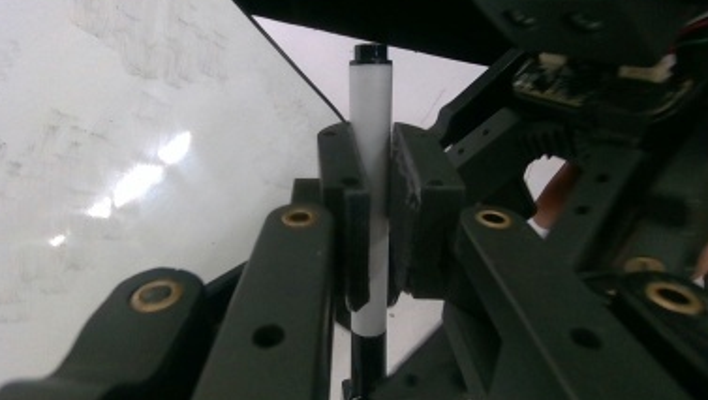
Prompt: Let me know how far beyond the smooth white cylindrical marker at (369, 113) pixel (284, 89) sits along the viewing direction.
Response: 14.7 centimeters

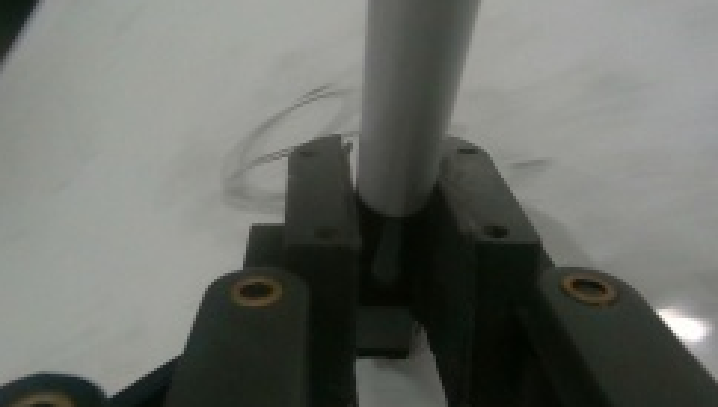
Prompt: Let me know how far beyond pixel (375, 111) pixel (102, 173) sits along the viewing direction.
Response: 10.9 centimeters

